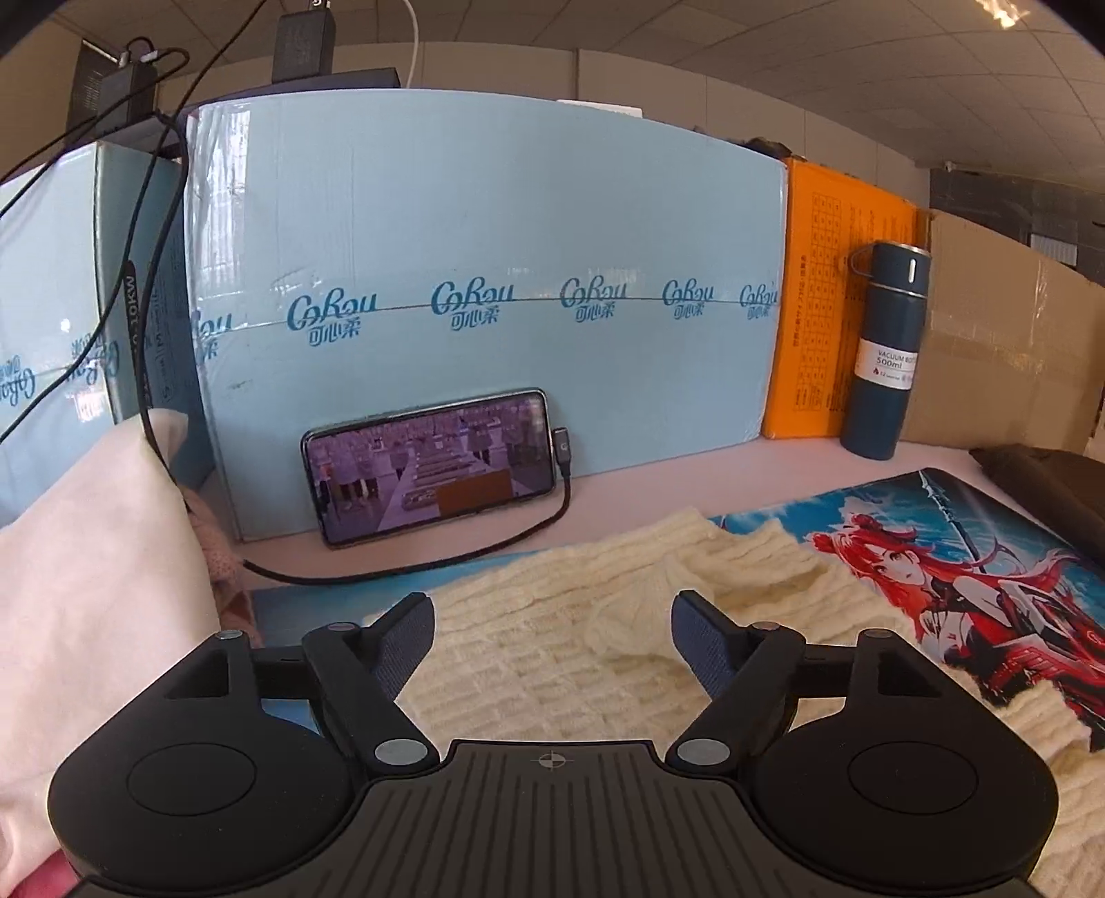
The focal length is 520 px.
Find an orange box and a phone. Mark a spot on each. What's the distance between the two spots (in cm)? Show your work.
Orange box: pixel (829, 277), depth ≈ 43.2 cm
Phone: pixel (429, 467), depth ≈ 31.4 cm
Gap in the image plane ≈ 40.0 cm
Depth gap = 43.2 - 31.4 = 11.8 cm
Total distance = sqrt(gap in the image plane^2 + depth gap^2) = sqrt(40.0^2 + 11.8^2) = 41.7 cm
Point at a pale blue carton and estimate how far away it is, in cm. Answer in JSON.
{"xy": [484, 277], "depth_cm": 29.8}
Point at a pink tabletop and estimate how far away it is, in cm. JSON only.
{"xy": [643, 477], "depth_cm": 40.1}
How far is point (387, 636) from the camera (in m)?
0.112
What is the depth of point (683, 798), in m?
0.051
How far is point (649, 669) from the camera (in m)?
0.199
